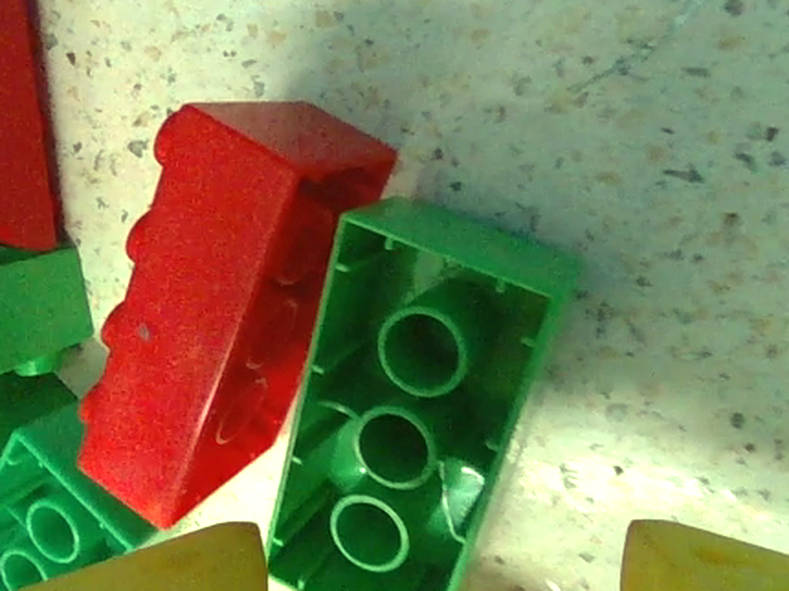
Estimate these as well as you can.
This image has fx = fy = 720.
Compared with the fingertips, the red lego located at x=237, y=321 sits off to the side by 2.8 centimeters to the left.
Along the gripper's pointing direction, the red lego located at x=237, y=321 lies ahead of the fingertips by 1.7 centimeters.
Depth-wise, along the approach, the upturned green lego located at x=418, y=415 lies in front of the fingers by 1.5 centimeters.
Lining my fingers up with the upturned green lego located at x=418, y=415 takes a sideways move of 0.3 centimeters to the left.
